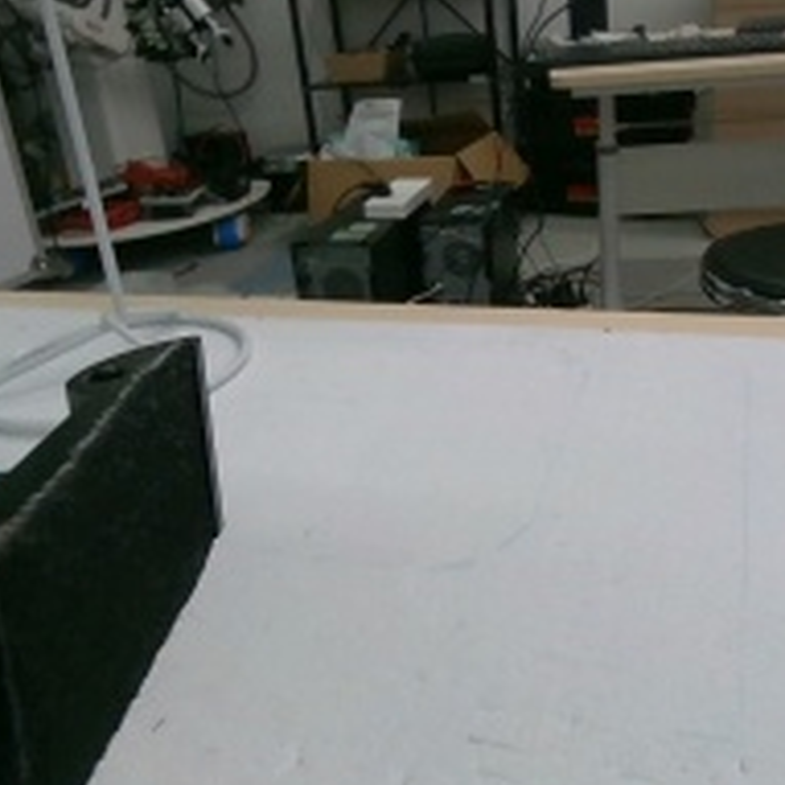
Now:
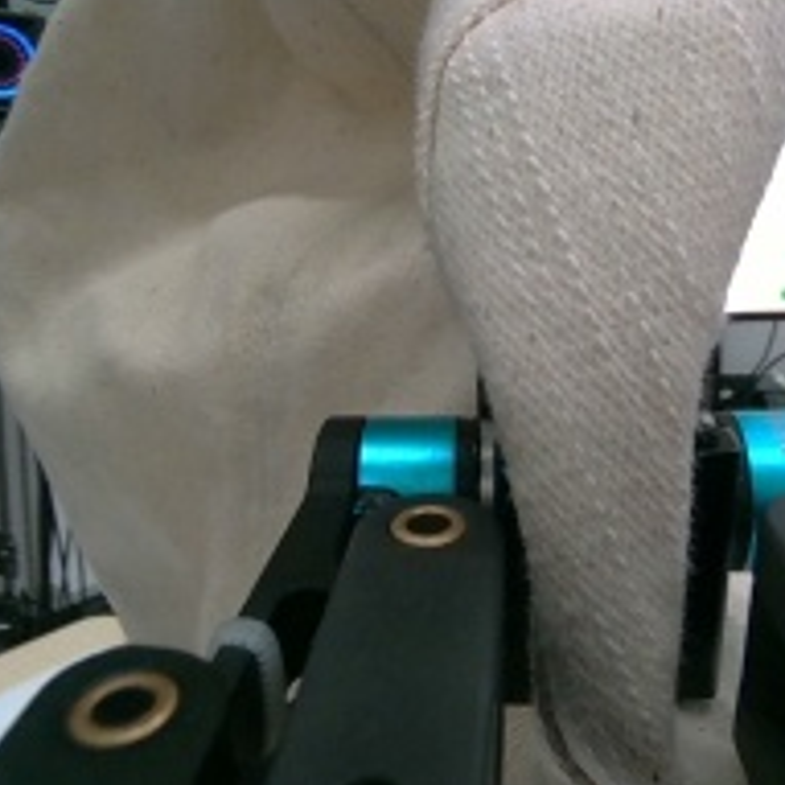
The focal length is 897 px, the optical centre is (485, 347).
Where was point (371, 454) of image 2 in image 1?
out of view
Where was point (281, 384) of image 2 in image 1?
out of view
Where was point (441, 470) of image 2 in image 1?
out of view
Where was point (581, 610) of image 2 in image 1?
out of view
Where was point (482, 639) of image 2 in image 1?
on the gripper
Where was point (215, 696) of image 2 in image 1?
on the gripper
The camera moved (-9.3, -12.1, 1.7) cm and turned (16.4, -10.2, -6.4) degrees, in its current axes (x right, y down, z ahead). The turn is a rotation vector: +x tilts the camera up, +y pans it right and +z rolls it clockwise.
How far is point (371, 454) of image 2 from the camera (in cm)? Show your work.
In image 1: out of view, so can't triangulate
Estimated depth ≈ 8.9 cm
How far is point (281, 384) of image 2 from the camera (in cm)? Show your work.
In image 1: out of view, so can't triangulate
Estimated depth ≈ 16.0 cm
